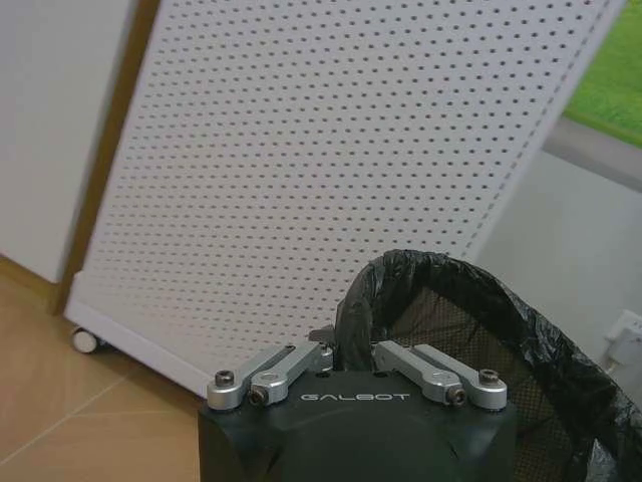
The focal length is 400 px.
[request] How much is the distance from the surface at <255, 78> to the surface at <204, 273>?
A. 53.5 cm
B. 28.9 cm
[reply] B
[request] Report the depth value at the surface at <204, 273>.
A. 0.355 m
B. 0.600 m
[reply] B
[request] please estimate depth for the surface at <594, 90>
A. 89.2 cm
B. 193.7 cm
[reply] A
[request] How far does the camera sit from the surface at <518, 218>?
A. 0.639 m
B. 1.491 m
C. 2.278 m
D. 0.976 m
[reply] D
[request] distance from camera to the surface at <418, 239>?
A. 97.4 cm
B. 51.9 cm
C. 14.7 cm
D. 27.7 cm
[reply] B
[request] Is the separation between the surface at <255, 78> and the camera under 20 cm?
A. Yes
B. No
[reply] B
